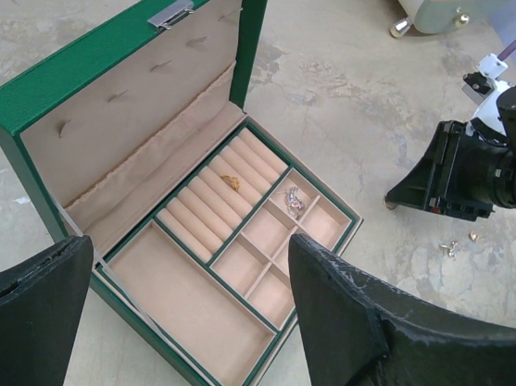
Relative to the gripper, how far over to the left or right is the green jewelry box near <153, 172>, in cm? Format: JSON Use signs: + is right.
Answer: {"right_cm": -4.4}
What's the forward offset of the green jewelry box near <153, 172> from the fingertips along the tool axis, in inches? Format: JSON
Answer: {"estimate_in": 6.6}
